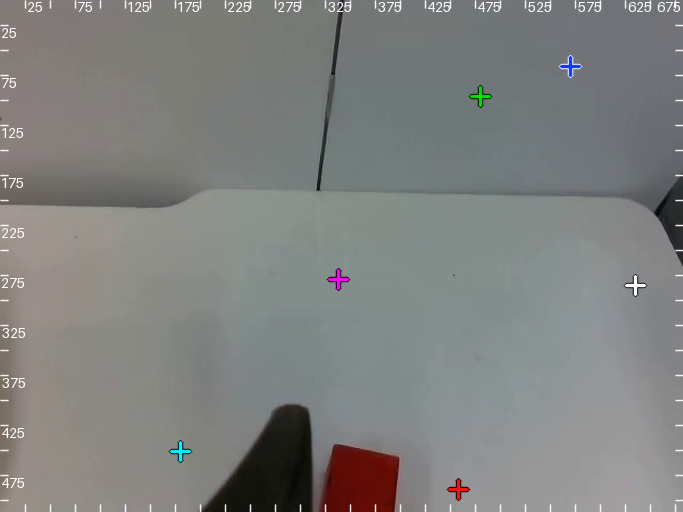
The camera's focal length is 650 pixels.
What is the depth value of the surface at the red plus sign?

About 20 inches.

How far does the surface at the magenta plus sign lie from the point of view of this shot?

About 24 inches.

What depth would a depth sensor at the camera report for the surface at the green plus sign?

About 24 inches.

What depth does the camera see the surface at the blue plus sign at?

About 23 inches.

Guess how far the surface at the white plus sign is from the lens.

About 26 inches.

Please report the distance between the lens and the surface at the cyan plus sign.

About 20 inches.

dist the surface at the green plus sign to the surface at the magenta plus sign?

About 8 inches.

